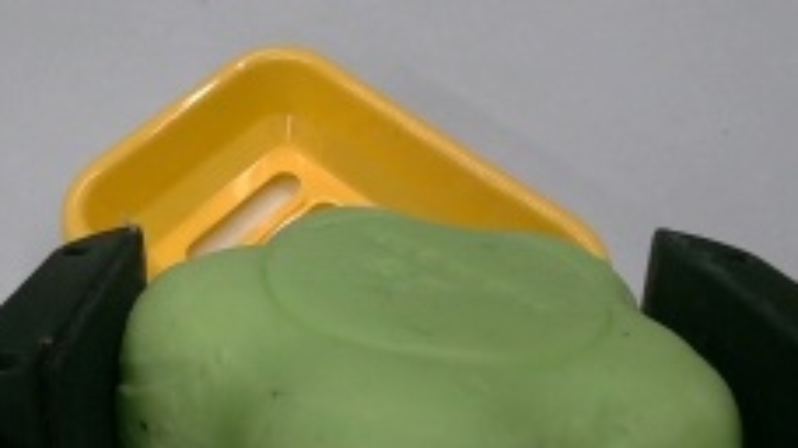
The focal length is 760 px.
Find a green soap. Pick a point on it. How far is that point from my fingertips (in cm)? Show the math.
Where the fingertips would meet: pixel (387, 310), depth ≈ 11.2 cm
Green soap: pixel (428, 435), depth ≈ 6.2 cm
Ahead = object depth - fingertip depth = 6.2 - 11.2 = -5.0 cm
Right of the fingertips ≈ -0.1 cm
Down from the fingertips ≈ 0.7 cm
Distance = √(ahead² + right² + down²) = √((-5.0)² + (-0.1)² + 0.7²) = 5.0 cm
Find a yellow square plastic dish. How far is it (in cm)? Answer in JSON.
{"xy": [285, 141], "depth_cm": 24.1}
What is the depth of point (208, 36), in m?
0.287
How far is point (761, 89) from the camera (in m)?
0.258
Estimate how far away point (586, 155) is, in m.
0.246
